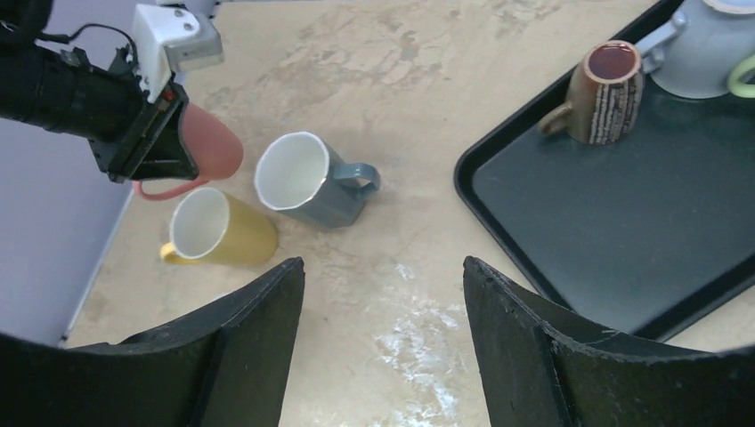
If the yellow mug at pixel (229, 229) is towed to the right on screen, is it being pulled toward the brown lettered mug at pixel (596, 116)?

Yes

If the pink mug at pixel (211, 140) were moved to the other side of the brown lettered mug at pixel (596, 116), which way would it travel in the picture, right or left?

Right

If the camera had to dodge the pink mug at pixel (211, 140), which way should it dodge, right or left?

Right

